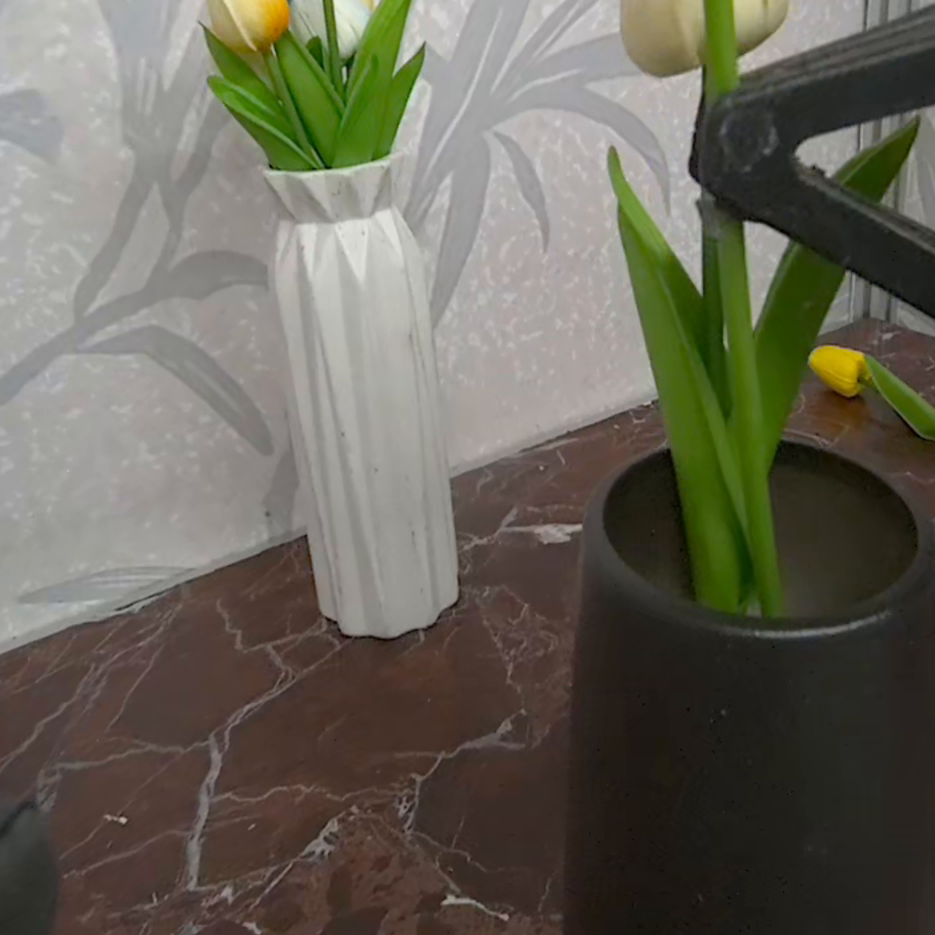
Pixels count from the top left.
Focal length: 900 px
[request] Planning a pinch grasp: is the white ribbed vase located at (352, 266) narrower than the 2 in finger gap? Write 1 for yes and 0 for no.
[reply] 0
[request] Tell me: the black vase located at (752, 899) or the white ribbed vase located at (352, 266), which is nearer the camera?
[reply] the black vase
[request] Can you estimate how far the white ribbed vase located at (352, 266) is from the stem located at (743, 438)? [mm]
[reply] roughly 281 mm
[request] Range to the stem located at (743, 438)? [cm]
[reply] roughly 17.6 cm
